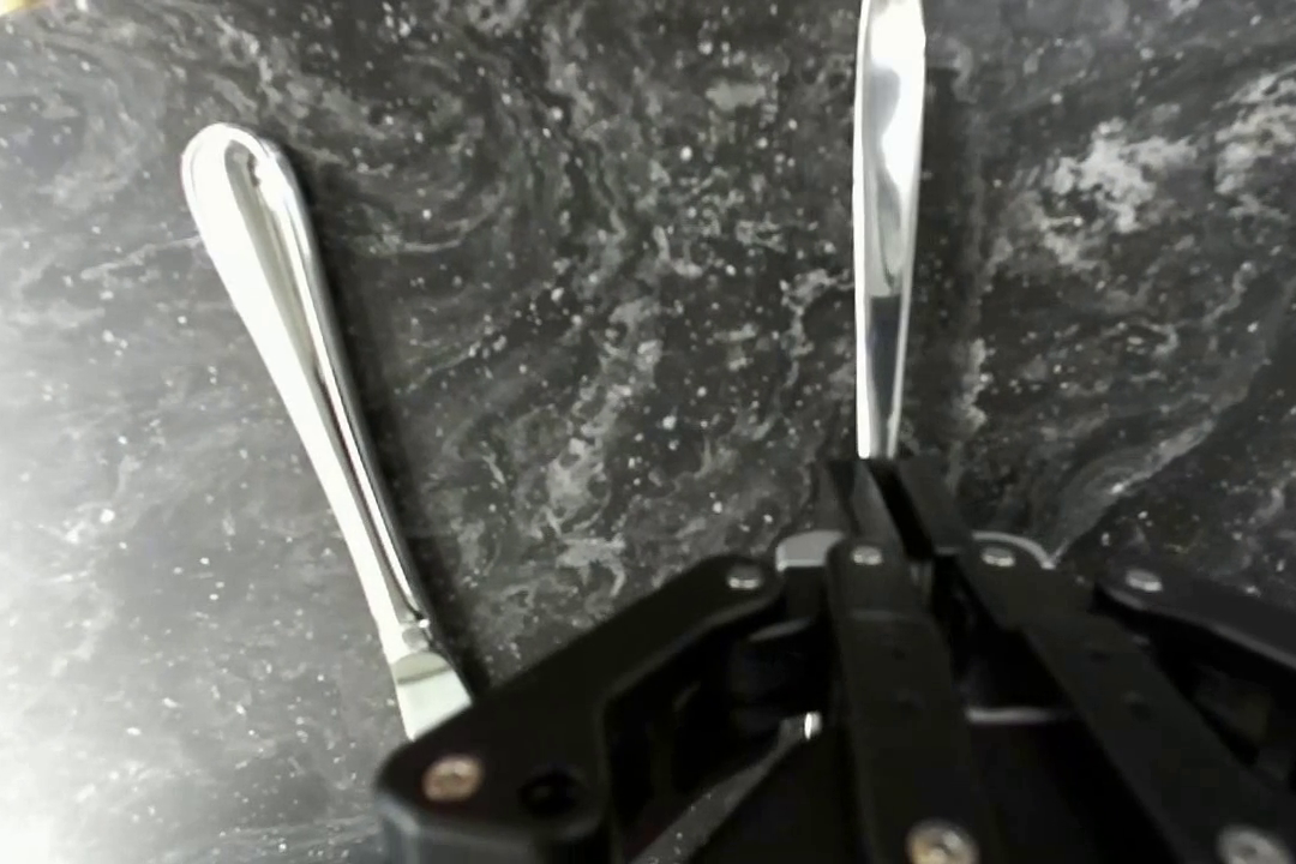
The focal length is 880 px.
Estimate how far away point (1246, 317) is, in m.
0.165
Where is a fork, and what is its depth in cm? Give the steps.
Position in the image: (887, 216)
Endpoints: (853, 227), (916, 230)
Size in the image = sqrt((916 - 853)^2 + (230 - 227)^2) = 63 px
Actual size ≈ 1.2 cm
Distance = focal length * actual size / size in the image = 880 * 1.2 / 63 = 16.8 cm
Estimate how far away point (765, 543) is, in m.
0.180
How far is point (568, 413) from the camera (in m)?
0.181
